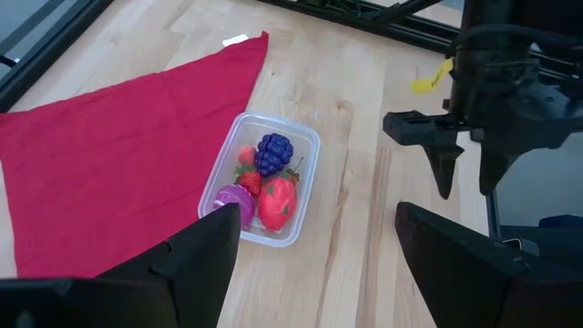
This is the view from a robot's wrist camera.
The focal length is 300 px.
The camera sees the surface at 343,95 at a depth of 0.525 m.
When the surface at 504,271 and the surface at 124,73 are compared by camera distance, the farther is the surface at 124,73.
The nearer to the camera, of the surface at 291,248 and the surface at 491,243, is the surface at 491,243.
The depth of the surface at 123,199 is 0.377 m.
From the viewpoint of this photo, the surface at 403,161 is 0.475 m away.
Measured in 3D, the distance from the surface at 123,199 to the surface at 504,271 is 0.412 m.
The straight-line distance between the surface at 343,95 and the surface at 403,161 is 0.156 m.
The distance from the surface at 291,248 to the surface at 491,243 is 0.327 m.
